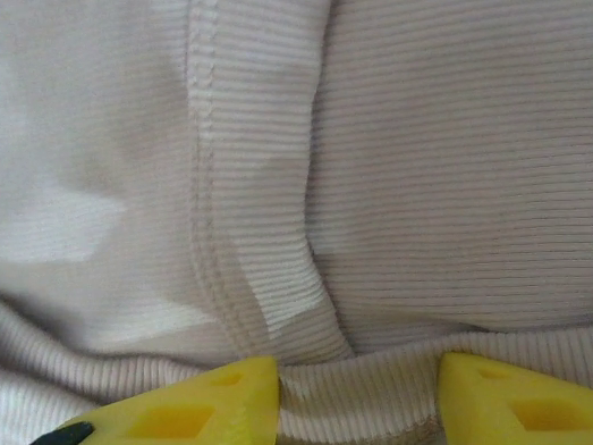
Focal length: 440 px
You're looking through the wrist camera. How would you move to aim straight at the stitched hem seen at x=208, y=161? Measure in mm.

Left: 28 millimeters, then up: 45 millimeters.

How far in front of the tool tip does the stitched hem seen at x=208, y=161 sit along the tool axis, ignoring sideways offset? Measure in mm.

8 millimeters.

